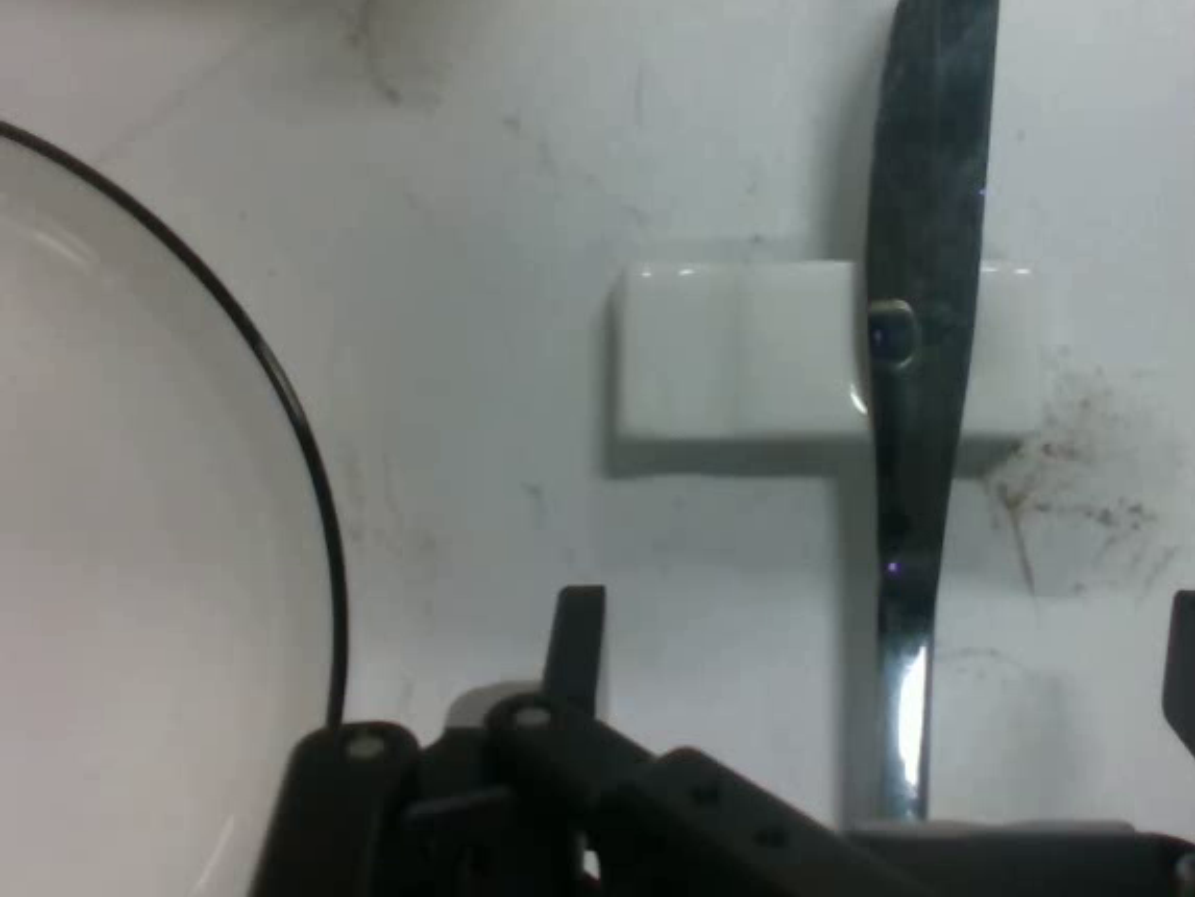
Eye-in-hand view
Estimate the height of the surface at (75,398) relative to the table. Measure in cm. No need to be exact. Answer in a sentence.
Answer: Relative to the table, the height of the surface at (75,398) is 0 cm.
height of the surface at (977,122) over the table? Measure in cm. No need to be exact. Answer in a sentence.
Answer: Relative to the table, the height of the surface at (977,122) is 3 cm.
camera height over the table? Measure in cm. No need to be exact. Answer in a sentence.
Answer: The camera is 22 cm above the table.
